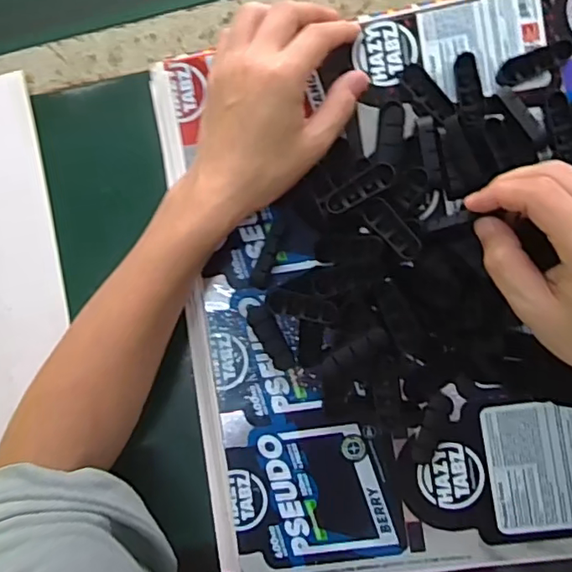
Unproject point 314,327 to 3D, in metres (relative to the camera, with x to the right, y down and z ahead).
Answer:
(0.019, 0.028, 0.389)

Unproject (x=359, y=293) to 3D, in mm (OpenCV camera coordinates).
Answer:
(48, 5, 371)

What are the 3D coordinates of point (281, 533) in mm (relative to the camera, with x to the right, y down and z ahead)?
(-3, 172, 393)

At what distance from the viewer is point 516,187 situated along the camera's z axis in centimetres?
30.1

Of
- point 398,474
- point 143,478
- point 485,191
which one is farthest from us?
point 143,478

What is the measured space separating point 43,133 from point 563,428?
0.426m

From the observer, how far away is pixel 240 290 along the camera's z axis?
40.4 centimetres

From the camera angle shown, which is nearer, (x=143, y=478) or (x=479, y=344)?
(x=479, y=344)

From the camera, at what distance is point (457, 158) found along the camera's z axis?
1.196 feet

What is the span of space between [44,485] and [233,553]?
14.1cm

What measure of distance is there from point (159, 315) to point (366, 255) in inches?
5.52

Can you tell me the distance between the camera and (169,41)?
1.377 ft

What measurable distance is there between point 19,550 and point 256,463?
153mm

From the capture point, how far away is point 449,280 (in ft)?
1.172

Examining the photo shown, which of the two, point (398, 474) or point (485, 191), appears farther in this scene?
point (398, 474)

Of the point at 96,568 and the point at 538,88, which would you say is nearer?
the point at 96,568

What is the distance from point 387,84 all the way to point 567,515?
0.311m

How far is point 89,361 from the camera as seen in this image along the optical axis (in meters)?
0.359

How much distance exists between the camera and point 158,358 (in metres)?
0.394

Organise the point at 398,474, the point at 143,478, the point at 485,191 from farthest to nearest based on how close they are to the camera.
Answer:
the point at 143,478 > the point at 398,474 > the point at 485,191

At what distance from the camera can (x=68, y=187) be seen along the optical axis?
43.6 centimetres

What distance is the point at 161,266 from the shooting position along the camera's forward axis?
13.77 inches

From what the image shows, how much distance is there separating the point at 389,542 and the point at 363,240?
206 mm
